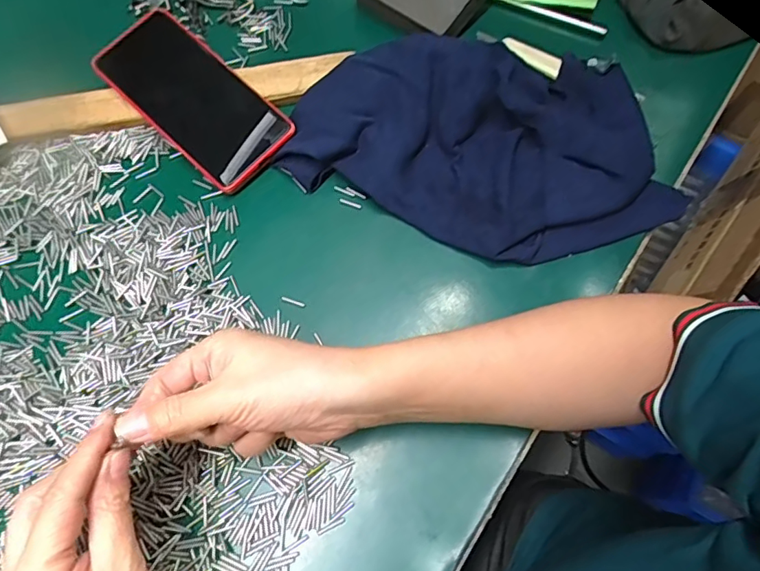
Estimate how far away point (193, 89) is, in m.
0.411
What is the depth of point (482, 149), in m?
0.377
